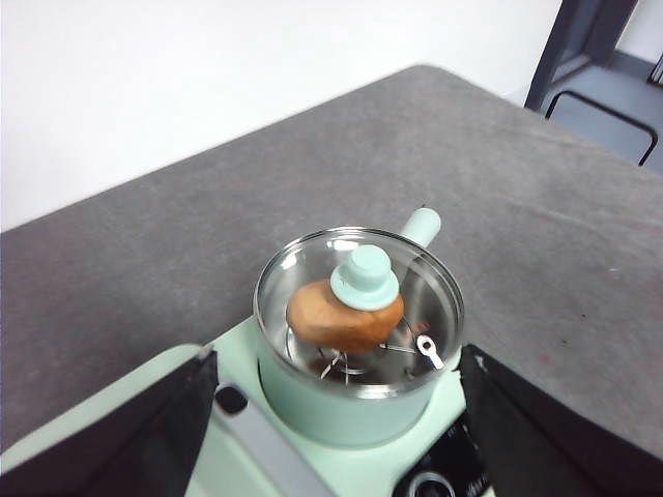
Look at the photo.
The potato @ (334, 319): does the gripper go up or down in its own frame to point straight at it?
Down.
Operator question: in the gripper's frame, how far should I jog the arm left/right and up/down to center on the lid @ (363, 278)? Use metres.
0.015 m right, 0.063 m down.
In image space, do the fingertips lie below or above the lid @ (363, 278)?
Below.
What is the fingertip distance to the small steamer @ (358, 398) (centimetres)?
19.1 cm.
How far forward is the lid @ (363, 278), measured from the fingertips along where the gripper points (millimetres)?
195 mm.
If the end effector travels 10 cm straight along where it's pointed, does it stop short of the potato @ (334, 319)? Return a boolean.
True
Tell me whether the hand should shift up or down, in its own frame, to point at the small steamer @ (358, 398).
Down.
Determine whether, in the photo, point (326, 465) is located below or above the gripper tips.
Below.
